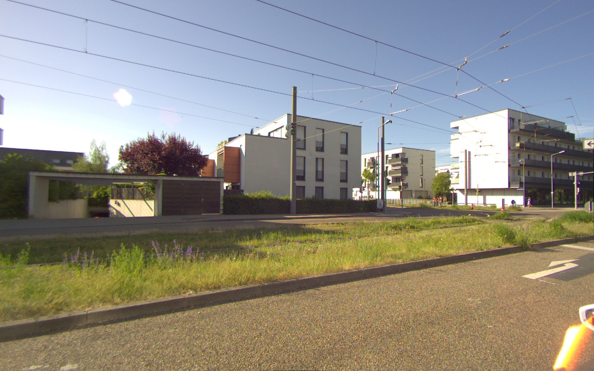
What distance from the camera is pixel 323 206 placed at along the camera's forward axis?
87.0 ft

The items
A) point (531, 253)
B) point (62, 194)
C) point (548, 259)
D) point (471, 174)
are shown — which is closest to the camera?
point (548, 259)

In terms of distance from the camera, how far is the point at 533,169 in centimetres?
5733

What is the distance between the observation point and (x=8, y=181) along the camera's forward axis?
17.0 m

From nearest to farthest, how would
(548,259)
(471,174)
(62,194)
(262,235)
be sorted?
(548,259), (262,235), (62,194), (471,174)

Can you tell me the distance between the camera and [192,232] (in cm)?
1124

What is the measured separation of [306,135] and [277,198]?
878 cm

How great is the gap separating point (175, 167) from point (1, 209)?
11.6 meters

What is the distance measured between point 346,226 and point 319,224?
1955mm

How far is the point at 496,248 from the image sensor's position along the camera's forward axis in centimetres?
772

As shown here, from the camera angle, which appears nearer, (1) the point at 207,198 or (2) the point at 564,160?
(1) the point at 207,198

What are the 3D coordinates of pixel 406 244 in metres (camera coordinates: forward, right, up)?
(7.79, 2.75, -1.40)

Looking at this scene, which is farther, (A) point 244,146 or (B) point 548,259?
(A) point 244,146

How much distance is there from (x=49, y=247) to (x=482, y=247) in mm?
10919

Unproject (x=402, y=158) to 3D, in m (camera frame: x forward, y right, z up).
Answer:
(74.62, 25.15, 6.98)

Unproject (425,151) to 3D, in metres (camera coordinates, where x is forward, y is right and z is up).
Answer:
(79.34, 32.91, 8.98)

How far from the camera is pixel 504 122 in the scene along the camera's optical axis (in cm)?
5307

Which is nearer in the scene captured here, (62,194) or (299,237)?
(299,237)

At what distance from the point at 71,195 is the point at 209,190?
15.2 metres

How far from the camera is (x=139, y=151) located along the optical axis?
1104 inches

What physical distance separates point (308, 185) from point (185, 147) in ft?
40.0

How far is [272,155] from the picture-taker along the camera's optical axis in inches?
1112

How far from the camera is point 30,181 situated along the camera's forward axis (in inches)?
668
